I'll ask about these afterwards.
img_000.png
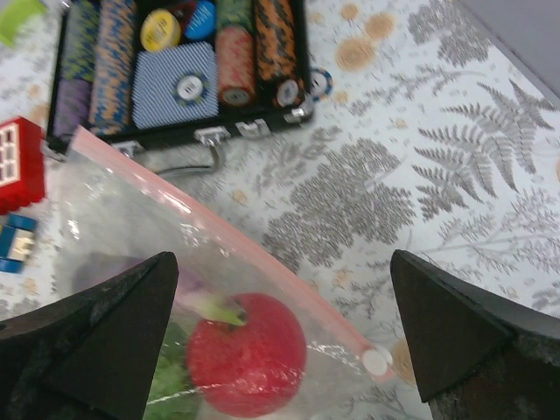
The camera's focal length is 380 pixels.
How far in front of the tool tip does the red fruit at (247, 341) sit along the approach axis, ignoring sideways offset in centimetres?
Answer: 0.7 centimetres
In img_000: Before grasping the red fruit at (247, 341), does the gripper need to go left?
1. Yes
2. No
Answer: 1
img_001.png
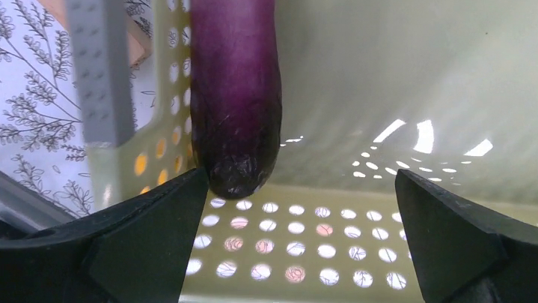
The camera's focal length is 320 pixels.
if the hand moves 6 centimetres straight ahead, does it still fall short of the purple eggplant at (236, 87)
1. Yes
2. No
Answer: 2
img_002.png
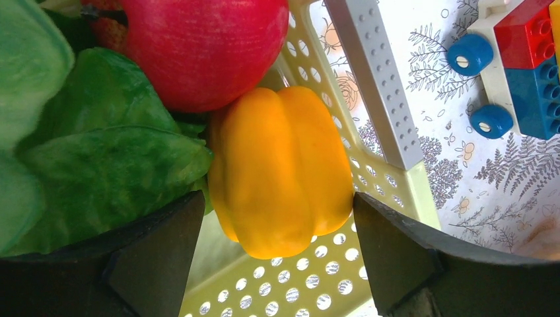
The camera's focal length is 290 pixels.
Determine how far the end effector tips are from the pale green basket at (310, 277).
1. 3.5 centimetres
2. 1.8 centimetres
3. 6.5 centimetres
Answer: 3
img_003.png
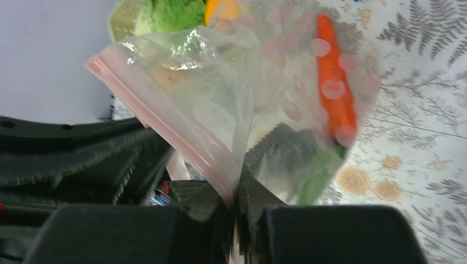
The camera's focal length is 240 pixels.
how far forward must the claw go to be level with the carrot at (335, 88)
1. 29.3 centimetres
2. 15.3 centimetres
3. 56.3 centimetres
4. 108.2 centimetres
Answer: 2
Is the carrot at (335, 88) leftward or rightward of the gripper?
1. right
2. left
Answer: 1
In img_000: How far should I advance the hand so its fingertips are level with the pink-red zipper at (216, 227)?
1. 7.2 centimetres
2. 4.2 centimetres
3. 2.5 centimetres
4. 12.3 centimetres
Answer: 1
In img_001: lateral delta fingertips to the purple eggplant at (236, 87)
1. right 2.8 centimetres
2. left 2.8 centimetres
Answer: 2
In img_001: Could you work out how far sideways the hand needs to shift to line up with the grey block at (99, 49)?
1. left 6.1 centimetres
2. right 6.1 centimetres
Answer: 1
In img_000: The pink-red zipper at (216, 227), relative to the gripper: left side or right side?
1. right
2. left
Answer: 2
